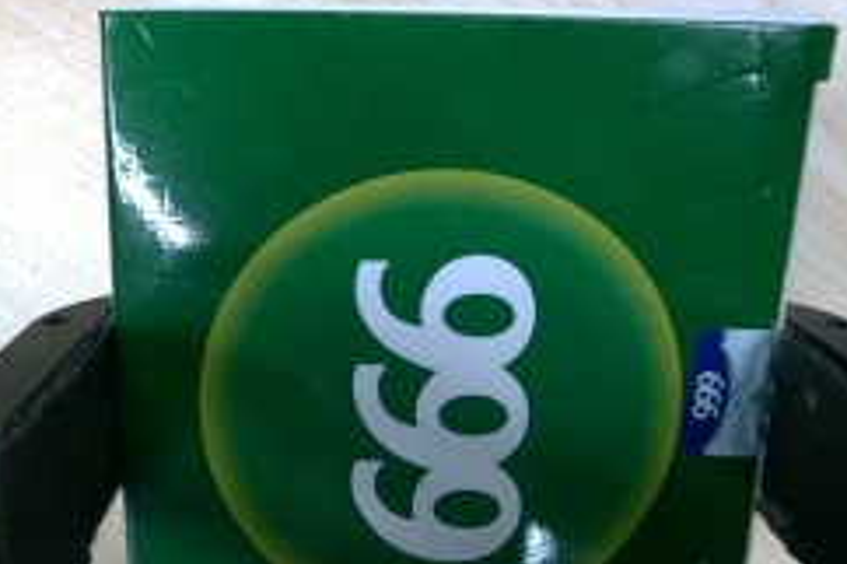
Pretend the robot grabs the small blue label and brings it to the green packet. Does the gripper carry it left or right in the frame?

left

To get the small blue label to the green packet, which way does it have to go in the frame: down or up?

up

